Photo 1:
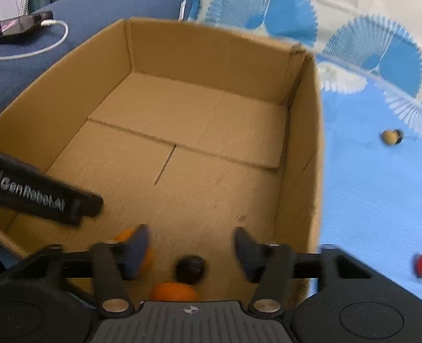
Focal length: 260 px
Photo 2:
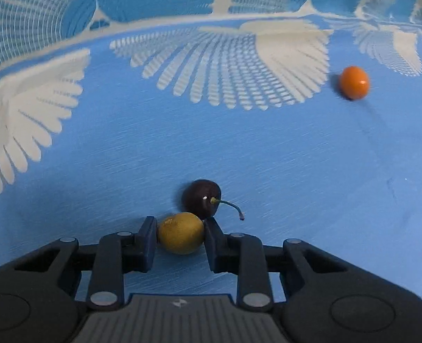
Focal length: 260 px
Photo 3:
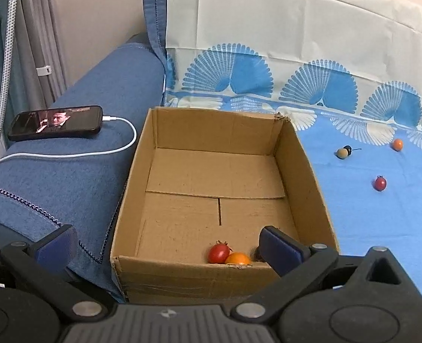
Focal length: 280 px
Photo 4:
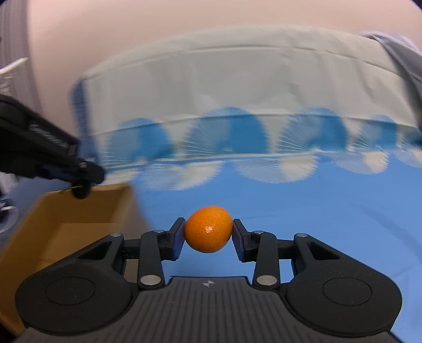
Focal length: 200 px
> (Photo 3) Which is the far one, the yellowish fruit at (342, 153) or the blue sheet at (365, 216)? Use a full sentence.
Between the yellowish fruit at (342, 153) and the blue sheet at (365, 216), the greater distance from the camera belongs to the yellowish fruit.
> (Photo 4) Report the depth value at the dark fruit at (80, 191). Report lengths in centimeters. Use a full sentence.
The depth of the dark fruit at (80, 191) is 16.6 cm.
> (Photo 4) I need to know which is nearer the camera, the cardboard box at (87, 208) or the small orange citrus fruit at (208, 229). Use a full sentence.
Between the cardboard box at (87, 208) and the small orange citrus fruit at (208, 229), the one that comes first in depth is the small orange citrus fruit.
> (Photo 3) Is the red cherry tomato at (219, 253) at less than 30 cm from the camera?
no
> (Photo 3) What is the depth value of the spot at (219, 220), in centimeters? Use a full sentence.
The camera sees the spot at (219, 220) at a depth of 48.2 cm.
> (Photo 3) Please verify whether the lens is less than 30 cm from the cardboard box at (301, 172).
no
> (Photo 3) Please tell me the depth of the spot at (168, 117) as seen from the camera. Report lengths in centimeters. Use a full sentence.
The spot at (168, 117) appears at a camera distance of 54.8 cm.
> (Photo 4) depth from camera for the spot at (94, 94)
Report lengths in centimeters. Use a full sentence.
Along the camera's viewing axis, the spot at (94, 94) is 58.8 cm out.
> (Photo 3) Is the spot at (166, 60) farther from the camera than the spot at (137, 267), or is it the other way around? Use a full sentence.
Looking at the spot at (166, 60) and the spot at (137, 267), the one further back is the spot at (166, 60).
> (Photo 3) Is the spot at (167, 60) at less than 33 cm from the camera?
no
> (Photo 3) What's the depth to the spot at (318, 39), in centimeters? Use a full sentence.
From the look of it, the spot at (318, 39) is 72.0 cm from the camera.
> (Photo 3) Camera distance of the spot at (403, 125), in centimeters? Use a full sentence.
The depth of the spot at (403, 125) is 81.7 cm.
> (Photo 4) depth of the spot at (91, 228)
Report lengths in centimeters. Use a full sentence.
The spot at (91, 228) is at a depth of 40.4 cm.
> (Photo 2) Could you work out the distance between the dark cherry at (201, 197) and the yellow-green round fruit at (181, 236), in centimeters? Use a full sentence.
The Euclidean distance from the dark cherry at (201, 197) to the yellow-green round fruit at (181, 236) measures 3.3 cm.
